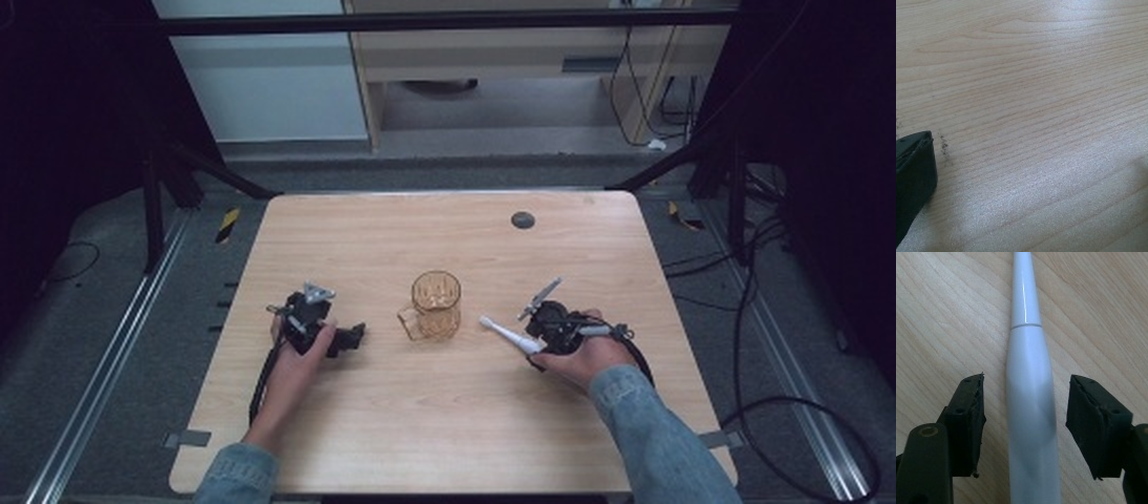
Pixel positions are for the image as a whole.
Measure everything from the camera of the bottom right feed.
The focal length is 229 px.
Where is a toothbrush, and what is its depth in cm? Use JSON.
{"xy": [1031, 410], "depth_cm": 9.2}
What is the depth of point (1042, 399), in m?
0.093
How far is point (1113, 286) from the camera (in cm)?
13.5
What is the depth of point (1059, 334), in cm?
13.1
